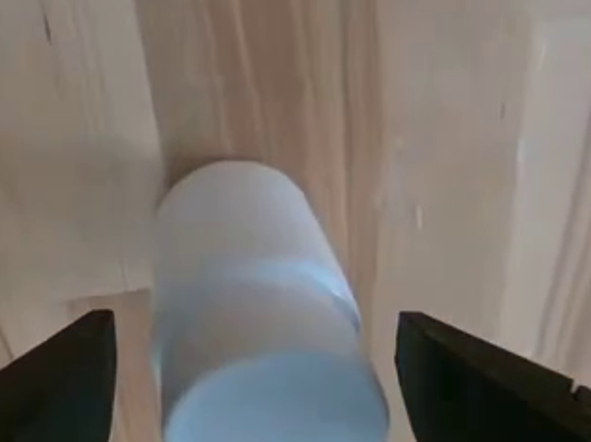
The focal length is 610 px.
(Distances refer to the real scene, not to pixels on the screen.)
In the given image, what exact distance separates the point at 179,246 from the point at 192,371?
3.5cm

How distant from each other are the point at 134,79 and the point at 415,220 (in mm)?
78

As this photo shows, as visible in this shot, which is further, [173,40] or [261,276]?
[173,40]

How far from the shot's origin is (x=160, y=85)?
0.13m

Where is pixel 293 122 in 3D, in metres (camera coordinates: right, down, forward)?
(-0.001, -0.023, 0.142)

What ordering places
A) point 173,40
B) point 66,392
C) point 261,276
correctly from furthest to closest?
point 173,40 → point 261,276 → point 66,392

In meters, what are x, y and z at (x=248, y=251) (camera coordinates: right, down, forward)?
(-0.008, 0.005, 0.099)

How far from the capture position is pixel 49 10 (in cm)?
12.0

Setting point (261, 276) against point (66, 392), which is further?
point (261, 276)

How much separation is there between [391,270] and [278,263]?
0.244ft

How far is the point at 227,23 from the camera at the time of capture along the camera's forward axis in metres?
0.13

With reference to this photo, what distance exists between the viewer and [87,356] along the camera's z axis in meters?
0.08

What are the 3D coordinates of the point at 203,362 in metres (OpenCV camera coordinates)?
(-0.012, 0.019, 0.080)

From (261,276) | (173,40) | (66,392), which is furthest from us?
(173,40)

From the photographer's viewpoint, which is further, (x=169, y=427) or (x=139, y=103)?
(x=139, y=103)

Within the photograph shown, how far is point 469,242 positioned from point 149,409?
10.0cm

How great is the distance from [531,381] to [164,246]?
6.8cm

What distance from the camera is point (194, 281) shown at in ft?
0.32

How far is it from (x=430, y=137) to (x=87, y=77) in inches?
3.18

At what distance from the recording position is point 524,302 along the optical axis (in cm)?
18.0

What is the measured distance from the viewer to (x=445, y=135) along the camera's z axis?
151 millimetres

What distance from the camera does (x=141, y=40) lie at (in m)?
0.13

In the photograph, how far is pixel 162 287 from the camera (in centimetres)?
10.4
